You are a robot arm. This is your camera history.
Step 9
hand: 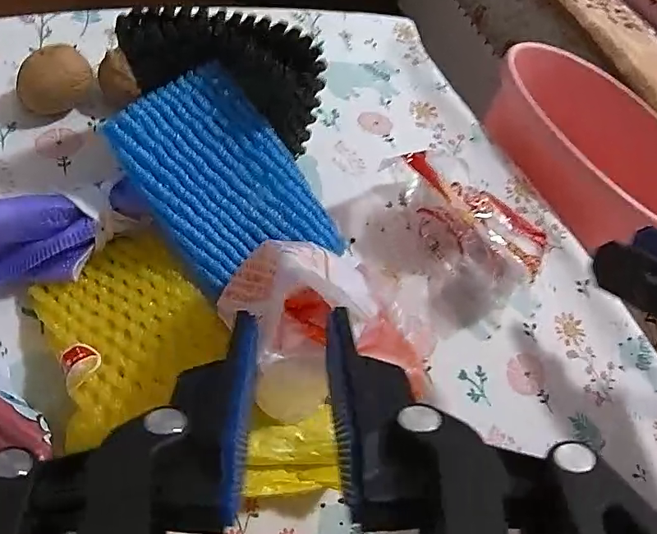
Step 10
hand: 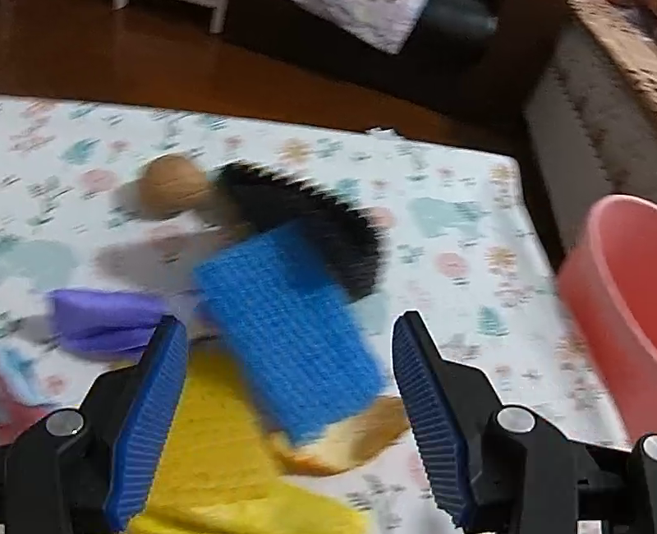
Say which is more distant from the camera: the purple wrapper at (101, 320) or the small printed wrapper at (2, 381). The purple wrapper is the more distant one.
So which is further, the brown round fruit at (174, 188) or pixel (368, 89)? I think pixel (368, 89).
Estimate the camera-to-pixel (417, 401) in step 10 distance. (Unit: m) Estimated at 0.103 m.
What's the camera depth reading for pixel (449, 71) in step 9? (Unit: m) 1.092 m, roughly.
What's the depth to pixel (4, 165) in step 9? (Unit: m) About 0.191 m from the camera.
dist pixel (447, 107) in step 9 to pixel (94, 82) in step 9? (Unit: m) Just about 0.223 m.
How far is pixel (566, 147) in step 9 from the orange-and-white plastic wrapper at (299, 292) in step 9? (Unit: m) Straight line: 0.221 m.
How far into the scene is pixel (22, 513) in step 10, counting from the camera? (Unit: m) It's 0.055 m away.
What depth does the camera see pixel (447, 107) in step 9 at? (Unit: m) Its depth is about 0.323 m.
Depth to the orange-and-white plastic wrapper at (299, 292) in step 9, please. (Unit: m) Approximately 0.136 m.
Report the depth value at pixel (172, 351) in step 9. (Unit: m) 0.148 m or so.
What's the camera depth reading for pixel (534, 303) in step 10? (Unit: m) It's roughly 0.323 m from the lens.
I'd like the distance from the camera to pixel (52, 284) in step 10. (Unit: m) Around 0.234 m.
